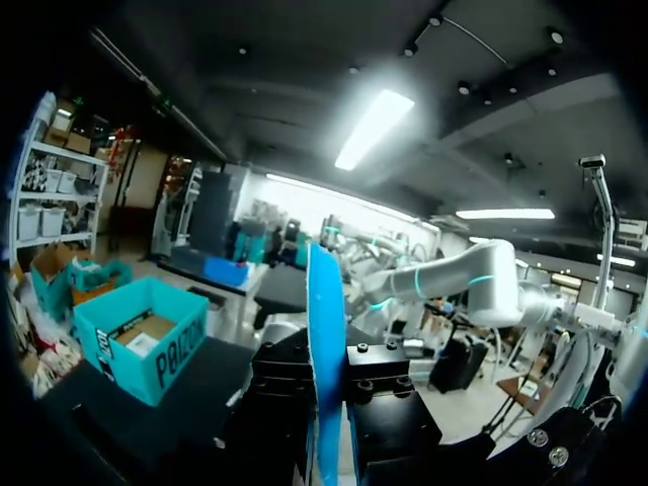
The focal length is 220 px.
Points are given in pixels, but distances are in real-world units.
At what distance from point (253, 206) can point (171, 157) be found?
239.8 centimetres

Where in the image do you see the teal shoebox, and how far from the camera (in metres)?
(168, 367), 0.364 metres

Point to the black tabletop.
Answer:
[127, 418]

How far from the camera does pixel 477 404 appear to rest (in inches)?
52.43

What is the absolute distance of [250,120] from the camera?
11.394 feet

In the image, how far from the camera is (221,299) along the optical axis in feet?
5.641

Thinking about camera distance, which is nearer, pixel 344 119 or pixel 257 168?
pixel 344 119

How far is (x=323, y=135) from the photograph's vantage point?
11.414 feet

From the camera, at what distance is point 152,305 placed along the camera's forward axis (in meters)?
0.617

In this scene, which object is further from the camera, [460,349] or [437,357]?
[437,357]

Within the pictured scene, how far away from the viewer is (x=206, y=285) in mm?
1326

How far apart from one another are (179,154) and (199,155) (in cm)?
52.5

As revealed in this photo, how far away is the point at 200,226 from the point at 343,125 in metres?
2.589

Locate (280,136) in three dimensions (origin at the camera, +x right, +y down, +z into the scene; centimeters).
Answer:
(-101.2, -232.5, 391.5)

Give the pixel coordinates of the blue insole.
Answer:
[324,294]

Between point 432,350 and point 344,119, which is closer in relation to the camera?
point 432,350

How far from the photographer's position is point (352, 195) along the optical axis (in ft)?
16.094

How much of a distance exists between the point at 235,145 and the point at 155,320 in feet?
14.803

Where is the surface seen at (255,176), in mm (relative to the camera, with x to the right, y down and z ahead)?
(-1831, -1775, 4854)

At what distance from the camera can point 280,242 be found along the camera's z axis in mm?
4897
